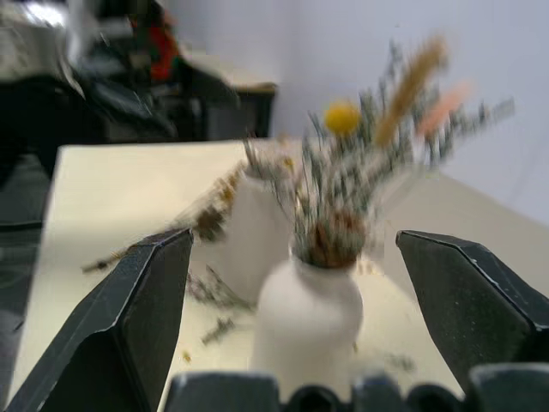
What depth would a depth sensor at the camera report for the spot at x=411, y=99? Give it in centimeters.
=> 18.8
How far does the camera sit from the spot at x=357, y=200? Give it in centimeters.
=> 21.3
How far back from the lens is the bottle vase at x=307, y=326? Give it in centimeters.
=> 21.9
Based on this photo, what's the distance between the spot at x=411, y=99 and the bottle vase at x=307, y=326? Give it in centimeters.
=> 15.2
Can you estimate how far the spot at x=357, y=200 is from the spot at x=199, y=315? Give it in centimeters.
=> 21.4
